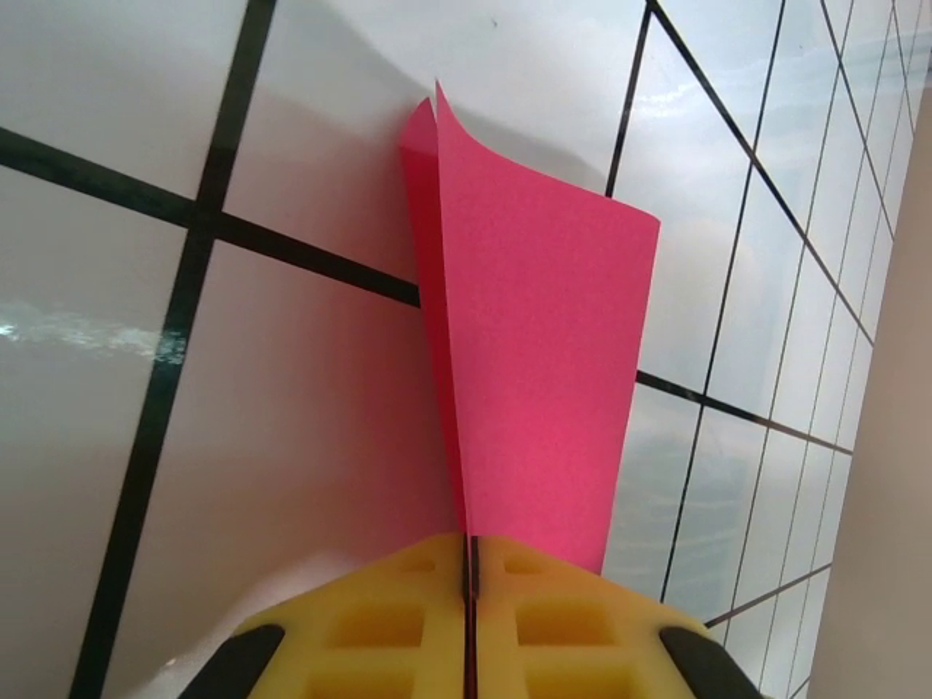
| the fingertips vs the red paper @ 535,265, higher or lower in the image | Lower. |
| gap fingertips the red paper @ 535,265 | 6.1 cm. |
